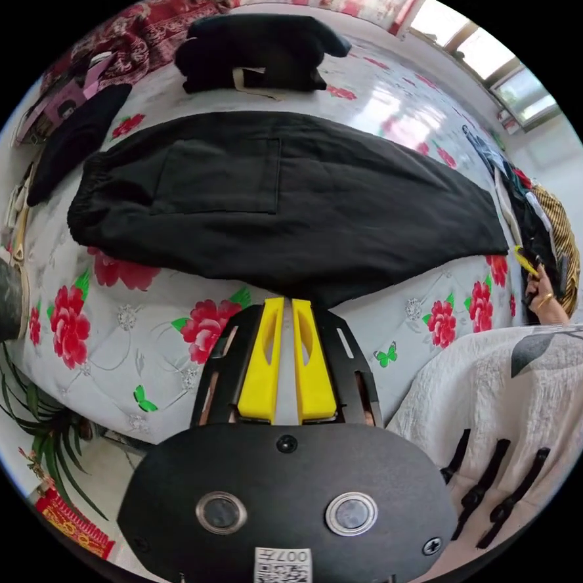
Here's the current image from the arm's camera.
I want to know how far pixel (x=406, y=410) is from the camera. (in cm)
The camera is 19.4 centimeters from pixel (x=406, y=410).
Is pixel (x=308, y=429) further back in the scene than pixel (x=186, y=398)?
no
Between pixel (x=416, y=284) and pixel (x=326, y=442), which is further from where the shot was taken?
Pixel (x=416, y=284) is farther.
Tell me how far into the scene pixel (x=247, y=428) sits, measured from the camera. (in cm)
Around 4.7 centimeters.
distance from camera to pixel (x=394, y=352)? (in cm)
It's roughly 21.0 centimeters from the lens.
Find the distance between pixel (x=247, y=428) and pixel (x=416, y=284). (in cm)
About 27.1 centimeters.
